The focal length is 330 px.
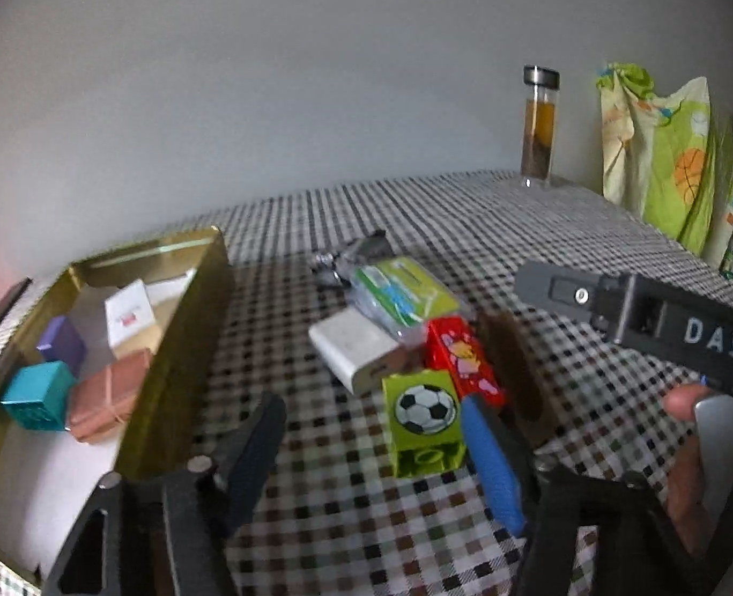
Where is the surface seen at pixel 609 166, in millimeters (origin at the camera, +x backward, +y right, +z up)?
(-508, 509, 287)

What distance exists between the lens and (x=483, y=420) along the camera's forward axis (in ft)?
0.30

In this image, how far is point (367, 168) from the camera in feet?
1.64

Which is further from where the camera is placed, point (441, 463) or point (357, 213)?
point (357, 213)

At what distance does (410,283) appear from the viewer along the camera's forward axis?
21.4 cm

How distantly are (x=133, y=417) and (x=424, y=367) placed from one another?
0.16 m

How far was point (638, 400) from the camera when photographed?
0.475 ft

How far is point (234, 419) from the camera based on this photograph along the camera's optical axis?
0.16 meters

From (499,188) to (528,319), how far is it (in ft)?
1.08

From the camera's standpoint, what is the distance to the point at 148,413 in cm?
11.5

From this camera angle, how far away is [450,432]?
0.12 metres

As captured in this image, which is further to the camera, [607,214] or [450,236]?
[607,214]

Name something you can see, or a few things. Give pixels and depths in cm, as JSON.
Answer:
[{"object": "gold tin", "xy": [178, 335], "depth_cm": 15.7}, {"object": "brown comb", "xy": [516, 372], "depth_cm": 15.9}, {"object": "red block", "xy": [462, 361], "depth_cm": 14.8}, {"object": "green packet", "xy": [408, 292], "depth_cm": 20.5}, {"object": "white box", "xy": [355, 348], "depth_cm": 17.4}, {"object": "green football block", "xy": [427, 426], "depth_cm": 12.2}]

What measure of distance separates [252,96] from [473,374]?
465 mm

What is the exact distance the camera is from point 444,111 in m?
0.47

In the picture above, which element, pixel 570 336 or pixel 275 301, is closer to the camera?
pixel 570 336

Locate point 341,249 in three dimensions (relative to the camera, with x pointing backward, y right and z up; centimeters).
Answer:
(-24.5, -1.9, 3.6)

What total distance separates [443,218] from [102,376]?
0.36m
